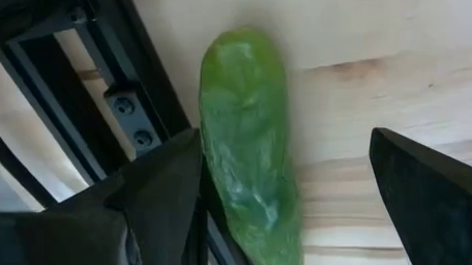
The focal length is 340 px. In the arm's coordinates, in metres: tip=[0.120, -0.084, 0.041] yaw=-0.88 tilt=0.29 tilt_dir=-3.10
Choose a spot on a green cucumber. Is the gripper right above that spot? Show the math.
Green cucumber: pixel (243, 95)
Where the gripper would land: (298, 60)
Error right in the picture ≈ -0.020 m
Error up in the picture ≈ -0.002 m
Picture right, in the arm's axes = (cos(yaw), sin(yaw)) = (cos(-0.88), sin(-0.88)) = (0.637, -0.771)
Picture up, in the arm's axes = (-sin(yaw), cos(yaw)) = (0.771, 0.637)
Move = error right * picture right + error up * picture up = -0.020 * (0.637, -0.771) + (-0.002) * (0.771, 0.637) = (-0.014, 0.014) m
Target = tip + move = (0.120, -0.084) + (-0.014, 0.014) = (0.106, -0.070) m
Length of the move = sqrt((-0.014)^2 + 0.014^2) = 0.01980 m
Lined up (within 0.02 m)? 0.01980 < 0.02, so yes
